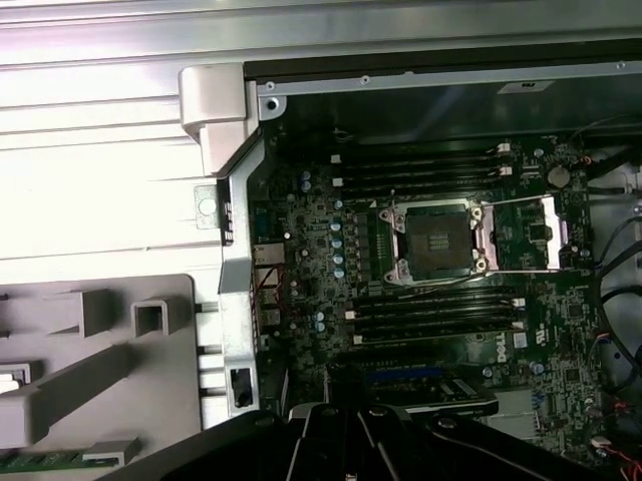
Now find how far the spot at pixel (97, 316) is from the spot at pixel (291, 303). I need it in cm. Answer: 16.9
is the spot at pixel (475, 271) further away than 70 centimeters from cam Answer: no
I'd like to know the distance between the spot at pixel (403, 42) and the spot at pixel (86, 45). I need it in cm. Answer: 30.0
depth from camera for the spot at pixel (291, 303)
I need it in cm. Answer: 35.1
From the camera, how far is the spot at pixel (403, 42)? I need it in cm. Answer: 37.4
